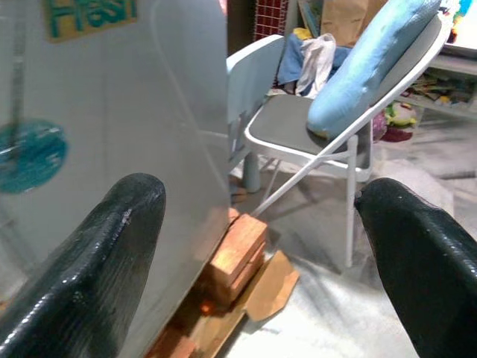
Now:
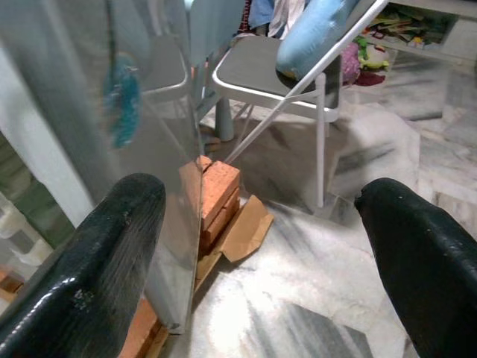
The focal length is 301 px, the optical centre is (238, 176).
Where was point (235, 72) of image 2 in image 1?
[266, 129]
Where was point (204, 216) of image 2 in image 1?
[230, 272]
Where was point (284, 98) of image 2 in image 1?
[315, 156]
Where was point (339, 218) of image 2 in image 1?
[369, 281]
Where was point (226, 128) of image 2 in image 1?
[253, 179]
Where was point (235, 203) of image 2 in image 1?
[260, 258]
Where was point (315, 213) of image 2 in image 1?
[343, 273]
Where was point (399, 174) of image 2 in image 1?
hidden
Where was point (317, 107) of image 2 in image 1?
[348, 166]
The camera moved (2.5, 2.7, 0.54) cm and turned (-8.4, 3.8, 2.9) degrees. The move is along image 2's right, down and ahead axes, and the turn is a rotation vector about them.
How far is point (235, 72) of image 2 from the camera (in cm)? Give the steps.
Match in image 1: (266, 129)
Lens distortion: small
With the camera's turn undone = (266, 129) rotated by (8.4, -3.8, -2.9) degrees = (243, 82)
Parallax in y = 82 - 72 = 10 px
Pixels from centre = 82 - 176 = -94 px
Depth = (focal length * move down - pixels from centre * move ahead) / parallax = (301 * 2.7 - (-94) * 0.54) / 10 = (812.7 - (-50.76)) / 10 = 863.46 / 10 = 86.3 cm
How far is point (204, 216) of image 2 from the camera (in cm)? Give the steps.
Match in image 1: (230, 272)
Lens distortion: small
With the camera's turn undone = (230, 272) rotated by (8.4, -3.8, -2.9) degrees = (214, 226)
Parallax in x = 214 - 204 = 10 px
Pixels from centre = 214 - 238 = -24 px
Depth = (focal length * move right - pixels from centre * move ahead) / parallax = (301 * 2.5 - (-24) * 0.54) / 10 = (752.5 - (-12.96)) / 10 = 765.46 / 10 = 76.5 cm
